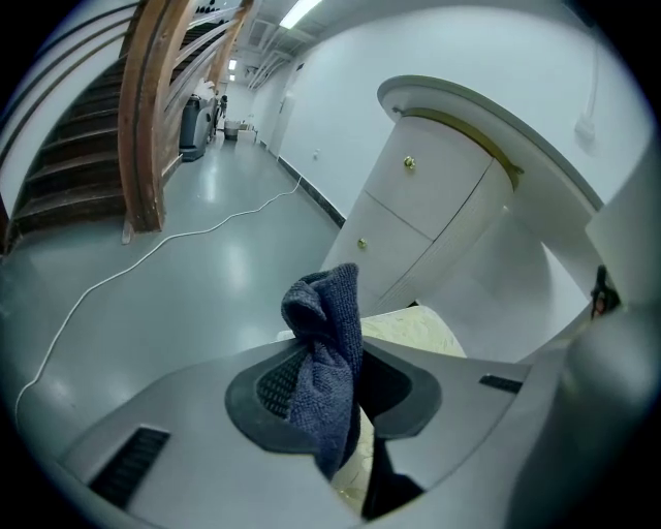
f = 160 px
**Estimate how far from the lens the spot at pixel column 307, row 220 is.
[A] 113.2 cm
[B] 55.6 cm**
A

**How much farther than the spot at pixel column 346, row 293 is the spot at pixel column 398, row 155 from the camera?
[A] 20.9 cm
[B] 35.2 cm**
A

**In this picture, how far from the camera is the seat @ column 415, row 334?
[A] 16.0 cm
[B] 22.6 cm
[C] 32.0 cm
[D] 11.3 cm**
A

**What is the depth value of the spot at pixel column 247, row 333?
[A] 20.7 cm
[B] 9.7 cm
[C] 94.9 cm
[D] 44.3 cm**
D

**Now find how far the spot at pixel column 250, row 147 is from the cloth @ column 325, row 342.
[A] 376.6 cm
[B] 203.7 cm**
A

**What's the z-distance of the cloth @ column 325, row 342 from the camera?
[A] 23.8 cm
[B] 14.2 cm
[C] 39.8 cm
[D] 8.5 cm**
D

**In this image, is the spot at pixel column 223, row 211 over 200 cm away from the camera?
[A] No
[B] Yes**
A

